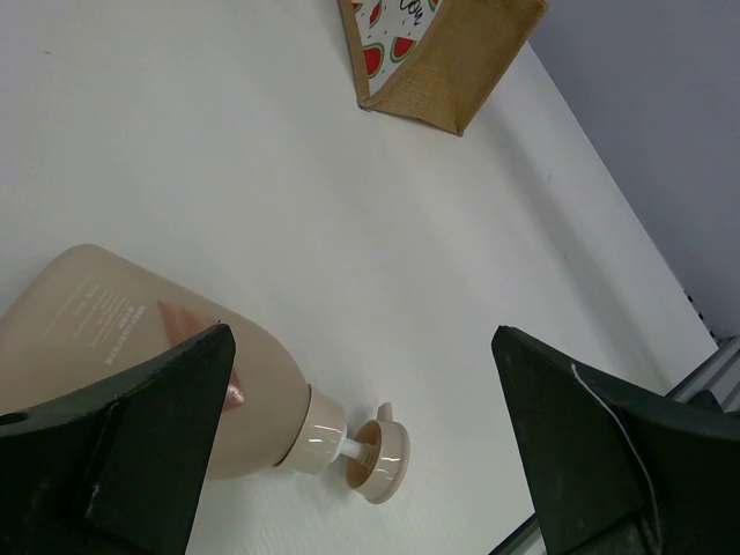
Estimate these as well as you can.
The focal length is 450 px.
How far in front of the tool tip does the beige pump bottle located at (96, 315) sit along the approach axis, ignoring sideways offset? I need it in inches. Approximately 1.3 in.
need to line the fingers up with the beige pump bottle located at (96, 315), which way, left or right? Left, judging by the image.
